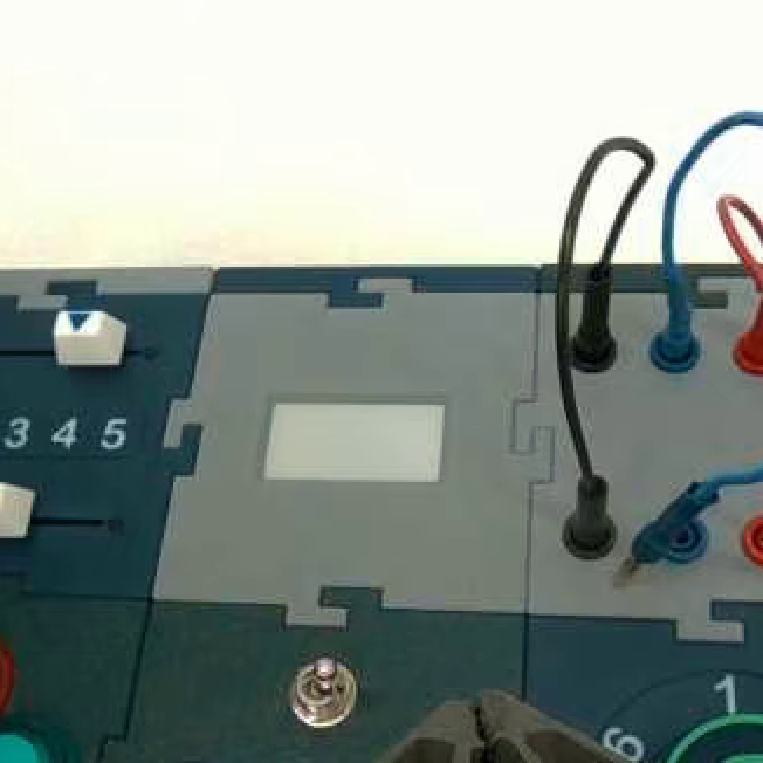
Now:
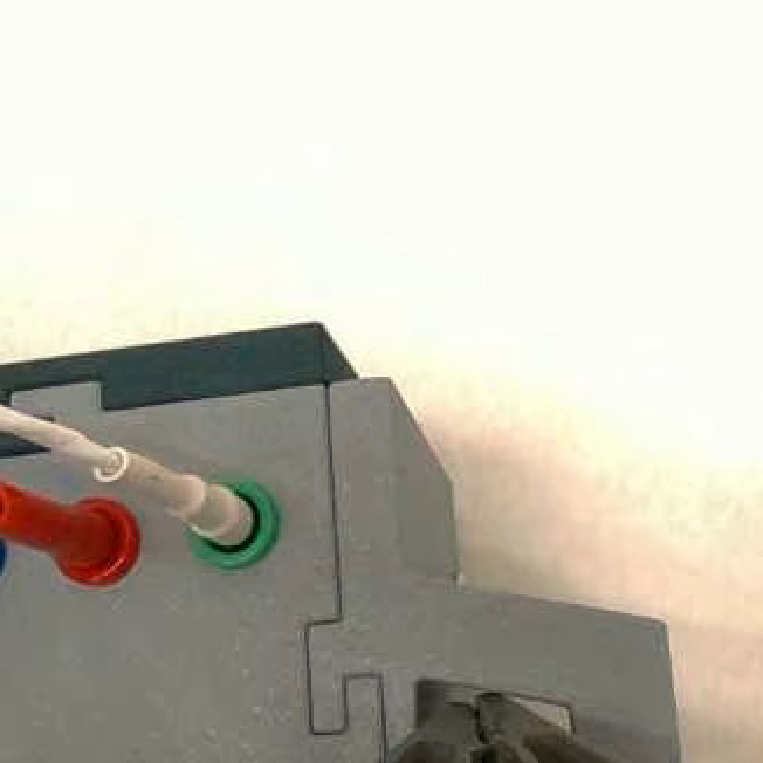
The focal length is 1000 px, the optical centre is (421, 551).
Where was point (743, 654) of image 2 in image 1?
out of view
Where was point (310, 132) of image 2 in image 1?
out of view
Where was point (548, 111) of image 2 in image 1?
out of view
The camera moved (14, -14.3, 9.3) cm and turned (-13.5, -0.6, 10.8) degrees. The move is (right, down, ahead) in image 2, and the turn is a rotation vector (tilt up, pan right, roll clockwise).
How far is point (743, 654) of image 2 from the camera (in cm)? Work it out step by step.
Same point in image 1: out of view, so can't triangulate
Depth: about 22.1 cm
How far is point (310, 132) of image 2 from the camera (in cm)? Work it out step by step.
Same point in image 1: out of view, so can't triangulate
Depth: about 25.7 cm
